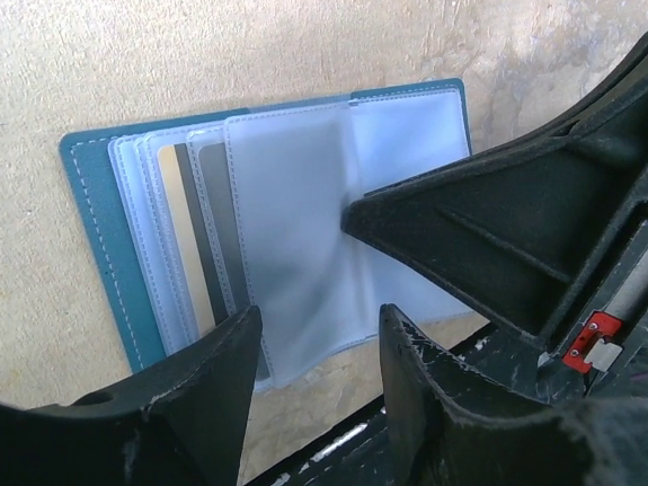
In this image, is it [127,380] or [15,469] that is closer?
[15,469]

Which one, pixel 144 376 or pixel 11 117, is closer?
pixel 144 376

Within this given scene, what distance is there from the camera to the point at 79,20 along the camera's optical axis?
0.127m

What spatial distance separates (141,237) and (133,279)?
0.047 ft

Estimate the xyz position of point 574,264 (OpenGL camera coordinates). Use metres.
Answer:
(0.075, -0.006, -0.127)

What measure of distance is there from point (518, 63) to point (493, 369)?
6.30 inches

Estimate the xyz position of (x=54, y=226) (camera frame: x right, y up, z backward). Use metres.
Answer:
(-0.080, 0.005, -0.133)

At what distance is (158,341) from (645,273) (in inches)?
5.95

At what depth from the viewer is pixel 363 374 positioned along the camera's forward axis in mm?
199

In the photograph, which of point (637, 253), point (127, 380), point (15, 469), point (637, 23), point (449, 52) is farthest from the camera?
point (637, 23)

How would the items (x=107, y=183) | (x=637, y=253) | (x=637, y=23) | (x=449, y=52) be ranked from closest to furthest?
1. (x=637, y=253)
2. (x=107, y=183)
3. (x=449, y=52)
4. (x=637, y=23)

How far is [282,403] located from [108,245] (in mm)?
93

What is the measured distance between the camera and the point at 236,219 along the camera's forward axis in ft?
0.510

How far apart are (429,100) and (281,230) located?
3.46 inches

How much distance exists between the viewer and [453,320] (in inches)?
8.66

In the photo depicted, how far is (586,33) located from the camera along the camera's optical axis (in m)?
0.230

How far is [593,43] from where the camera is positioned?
0.234 meters

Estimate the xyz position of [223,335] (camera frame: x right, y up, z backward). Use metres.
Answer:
(-0.025, -0.023, -0.111)

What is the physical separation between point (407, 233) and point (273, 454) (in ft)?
0.358

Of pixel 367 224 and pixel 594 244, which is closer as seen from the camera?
pixel 594 244

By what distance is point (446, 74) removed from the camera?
0.191m

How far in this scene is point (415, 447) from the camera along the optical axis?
0.080 m

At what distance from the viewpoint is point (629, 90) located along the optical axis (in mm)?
108
